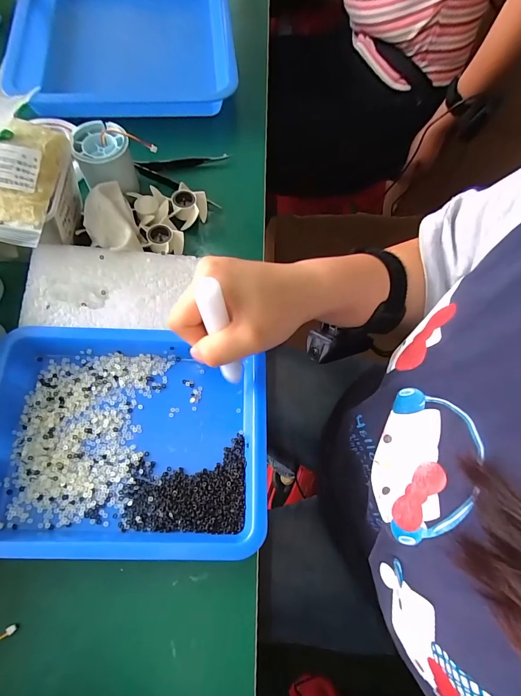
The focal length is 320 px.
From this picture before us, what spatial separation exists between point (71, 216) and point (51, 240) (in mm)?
34

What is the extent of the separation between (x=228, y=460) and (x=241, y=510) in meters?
0.04

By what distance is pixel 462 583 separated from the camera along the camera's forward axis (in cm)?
14.7

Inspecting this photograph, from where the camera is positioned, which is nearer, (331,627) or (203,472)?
(203,472)

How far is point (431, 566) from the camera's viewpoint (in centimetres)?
16.2

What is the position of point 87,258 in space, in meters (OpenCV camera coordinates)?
(-0.158, -0.074, 0.298)

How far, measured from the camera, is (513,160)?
1020 mm

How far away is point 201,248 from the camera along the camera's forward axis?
351 mm

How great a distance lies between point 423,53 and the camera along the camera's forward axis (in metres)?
0.69

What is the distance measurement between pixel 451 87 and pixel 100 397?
2.600 feet

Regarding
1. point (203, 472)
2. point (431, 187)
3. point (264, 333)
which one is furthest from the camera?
point (431, 187)

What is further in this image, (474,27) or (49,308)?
(474,27)

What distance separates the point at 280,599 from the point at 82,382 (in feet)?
1.04

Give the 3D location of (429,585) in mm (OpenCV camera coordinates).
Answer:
(89, 129, 160)

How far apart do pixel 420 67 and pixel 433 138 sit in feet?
0.39

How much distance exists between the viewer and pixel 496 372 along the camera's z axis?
176 millimetres

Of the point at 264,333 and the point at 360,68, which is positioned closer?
the point at 264,333

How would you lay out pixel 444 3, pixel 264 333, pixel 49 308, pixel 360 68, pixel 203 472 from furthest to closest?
pixel 360 68 → pixel 444 3 → pixel 49 308 → pixel 203 472 → pixel 264 333

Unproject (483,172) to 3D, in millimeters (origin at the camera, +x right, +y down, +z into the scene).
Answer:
(608, -458, 1027)

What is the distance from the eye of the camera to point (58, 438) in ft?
0.81

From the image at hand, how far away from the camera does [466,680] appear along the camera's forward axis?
13.2cm

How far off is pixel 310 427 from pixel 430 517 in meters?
0.32

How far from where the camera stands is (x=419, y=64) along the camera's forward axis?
2.298ft
